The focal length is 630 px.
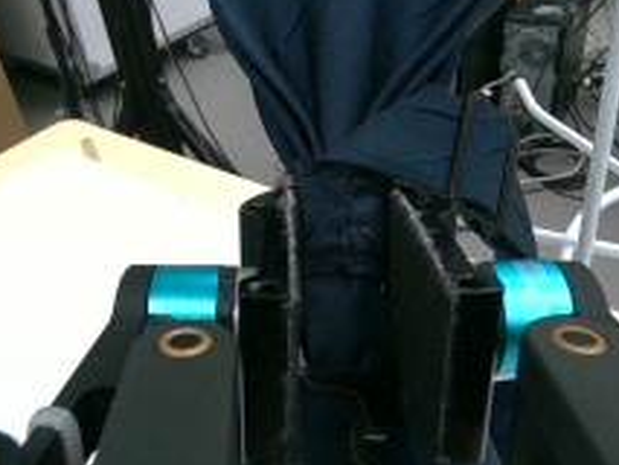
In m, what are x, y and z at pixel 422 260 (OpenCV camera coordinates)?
(0.015, 0.004, 0.086)

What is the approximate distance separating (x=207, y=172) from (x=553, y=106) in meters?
1.336

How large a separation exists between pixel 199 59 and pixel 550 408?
2.542 meters

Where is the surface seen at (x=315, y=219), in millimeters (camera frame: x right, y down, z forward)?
(1, -2, 104)

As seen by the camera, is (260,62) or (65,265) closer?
(260,62)

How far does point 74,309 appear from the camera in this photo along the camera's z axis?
18.24 inches

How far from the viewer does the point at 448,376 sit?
0.259 ft

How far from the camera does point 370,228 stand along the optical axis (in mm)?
104

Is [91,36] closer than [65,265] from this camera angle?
No

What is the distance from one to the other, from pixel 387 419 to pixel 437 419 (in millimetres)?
19

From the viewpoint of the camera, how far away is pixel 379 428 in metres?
0.099

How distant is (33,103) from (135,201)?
1967 millimetres

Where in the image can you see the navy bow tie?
(358,56)

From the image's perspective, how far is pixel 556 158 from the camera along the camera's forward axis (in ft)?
5.543

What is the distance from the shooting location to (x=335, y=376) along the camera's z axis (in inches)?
3.98

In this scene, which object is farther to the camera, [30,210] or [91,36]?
[91,36]

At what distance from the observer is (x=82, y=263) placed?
50.6 cm

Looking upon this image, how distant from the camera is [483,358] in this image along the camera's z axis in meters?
0.078
